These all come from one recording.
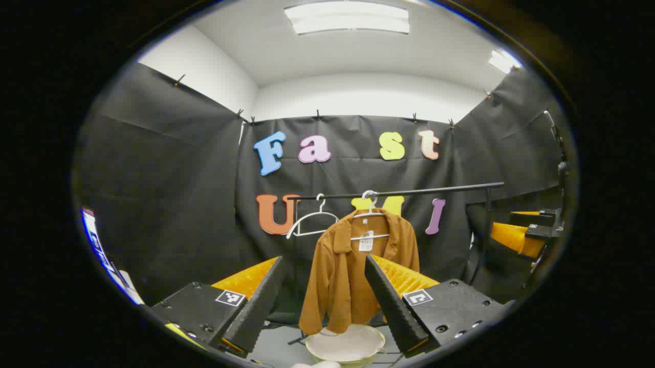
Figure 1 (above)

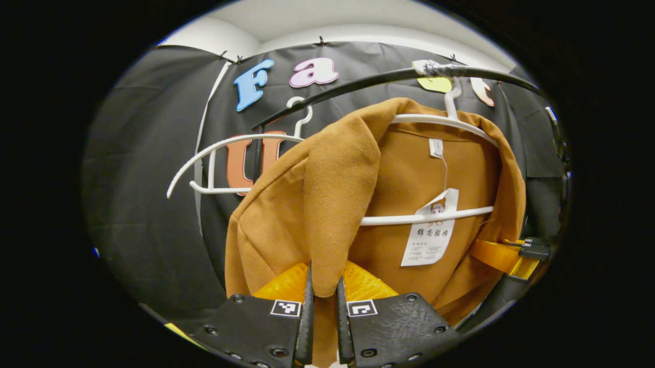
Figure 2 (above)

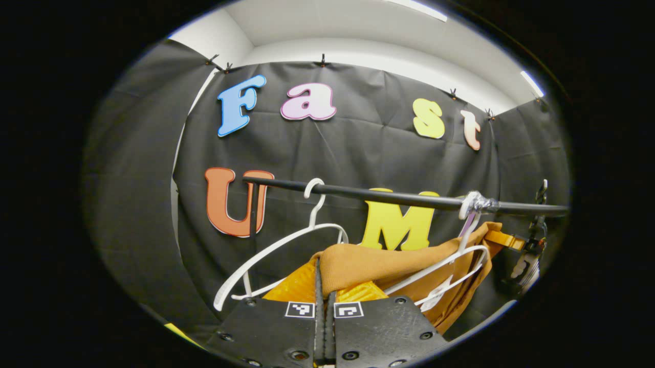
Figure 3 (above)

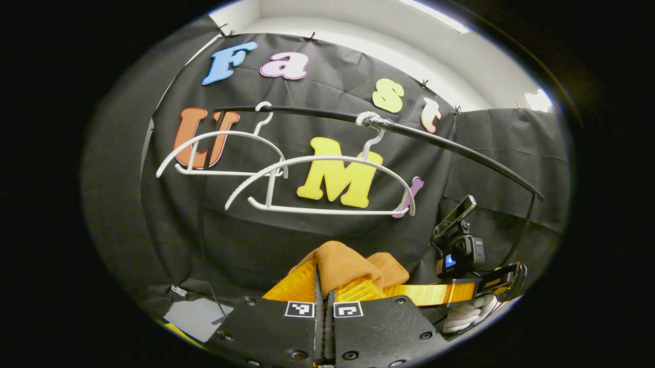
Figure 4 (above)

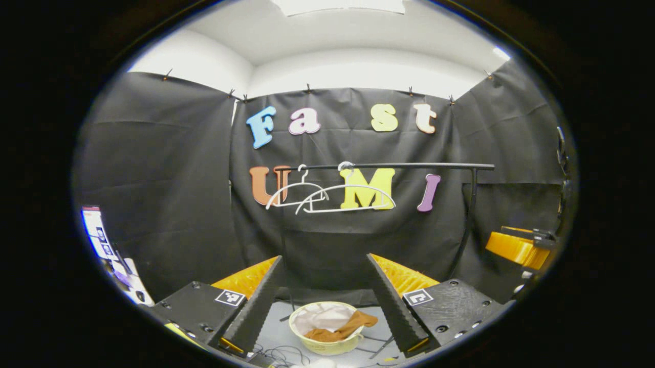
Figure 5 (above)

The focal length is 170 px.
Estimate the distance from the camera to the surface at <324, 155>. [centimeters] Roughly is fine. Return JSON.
{"value_cm": 96}

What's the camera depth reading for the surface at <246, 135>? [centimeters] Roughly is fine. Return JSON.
{"value_cm": 98}

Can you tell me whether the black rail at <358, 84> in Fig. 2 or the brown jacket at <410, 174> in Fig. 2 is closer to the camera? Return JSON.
{"value": "brown jacket"}

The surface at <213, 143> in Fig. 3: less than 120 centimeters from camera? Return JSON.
{"value": true}

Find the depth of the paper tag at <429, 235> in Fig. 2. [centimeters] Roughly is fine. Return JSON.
{"value_cm": 13}

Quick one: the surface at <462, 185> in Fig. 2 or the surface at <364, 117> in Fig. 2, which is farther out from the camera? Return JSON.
{"value": "surface at <462, 185> in Fig. 2"}

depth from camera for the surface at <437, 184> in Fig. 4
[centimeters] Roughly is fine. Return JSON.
{"value_cm": 72}

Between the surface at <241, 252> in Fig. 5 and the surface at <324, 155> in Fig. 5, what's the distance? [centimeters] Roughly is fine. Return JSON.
{"value_cm": 102}

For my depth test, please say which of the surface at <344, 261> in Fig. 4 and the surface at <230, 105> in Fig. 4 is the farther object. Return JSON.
{"value": "surface at <230, 105> in Fig. 4"}

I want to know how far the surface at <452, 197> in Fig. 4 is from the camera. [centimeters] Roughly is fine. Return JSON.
{"value_cm": 70}

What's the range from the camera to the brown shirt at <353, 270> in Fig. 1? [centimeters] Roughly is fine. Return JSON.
{"value_cm": 50}

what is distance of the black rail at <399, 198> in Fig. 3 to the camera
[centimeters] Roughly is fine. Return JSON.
{"value_cm": 18}

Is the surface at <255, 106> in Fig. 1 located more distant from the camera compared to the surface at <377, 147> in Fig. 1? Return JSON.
{"value": true}

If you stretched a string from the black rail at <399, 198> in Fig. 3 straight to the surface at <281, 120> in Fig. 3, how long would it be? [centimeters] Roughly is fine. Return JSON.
{"value_cm": 54}

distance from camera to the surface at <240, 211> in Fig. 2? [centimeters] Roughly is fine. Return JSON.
{"value_cm": 12}

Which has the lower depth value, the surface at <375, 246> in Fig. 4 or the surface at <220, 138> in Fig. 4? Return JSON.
{"value": "surface at <220, 138> in Fig. 4"}

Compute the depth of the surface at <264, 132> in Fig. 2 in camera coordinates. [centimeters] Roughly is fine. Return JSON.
{"value_cm": 58}

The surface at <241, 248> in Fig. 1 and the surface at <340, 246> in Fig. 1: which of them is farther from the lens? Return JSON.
{"value": "surface at <241, 248> in Fig. 1"}

